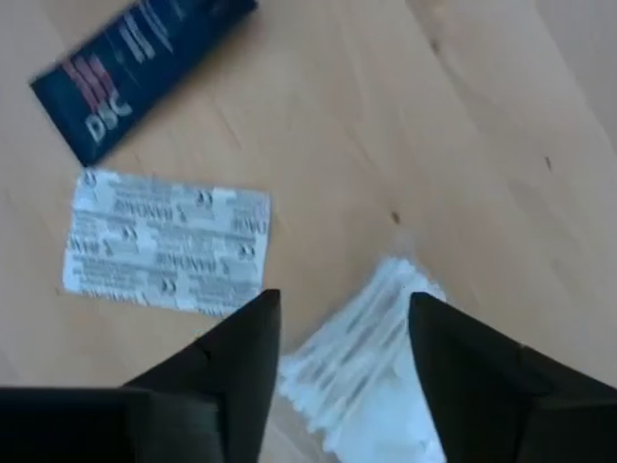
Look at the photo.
[INFO] hand-frame displacement to the dark blue tube located at (142, 54) (m; count right and up and forward as positive): -0.076, +0.067, +0.083
[INFO] remaining stroke from the gripper tips to the small blister packet located at (169, 245) (m): 0.075
[INFO] left or right from the jaws to the small blister packet located at (169, 245): left
